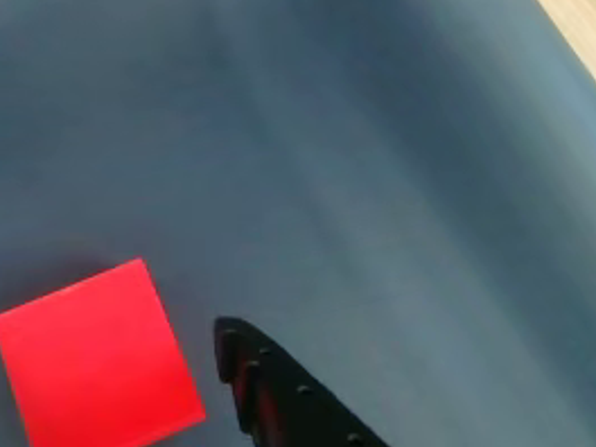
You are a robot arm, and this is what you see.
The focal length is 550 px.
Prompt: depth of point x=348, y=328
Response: Roughly 182 millimeters from the viewpoint.

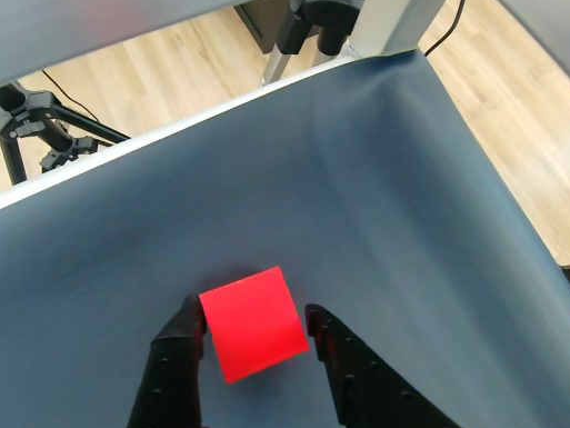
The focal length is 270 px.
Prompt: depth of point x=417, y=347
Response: Roughly 175 millimeters from the viewpoint.

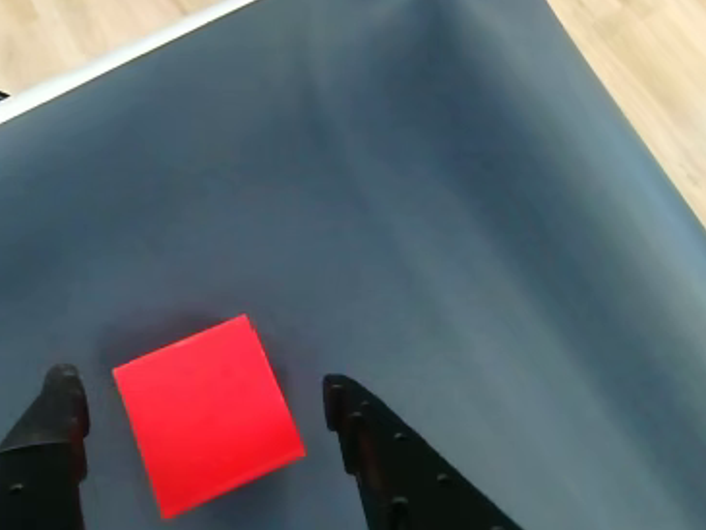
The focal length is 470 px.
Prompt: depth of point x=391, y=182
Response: Roughly 188 millimeters from the viewpoint.

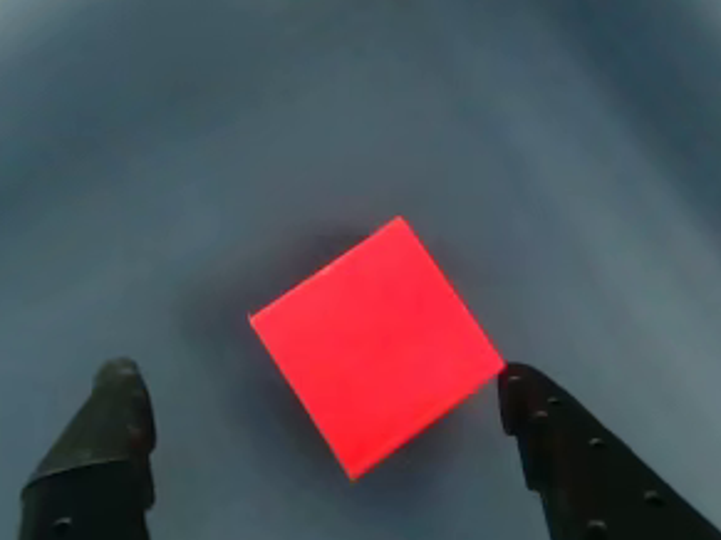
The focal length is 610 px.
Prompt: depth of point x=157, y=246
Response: Roughly 174 millimeters from the viewpoint.

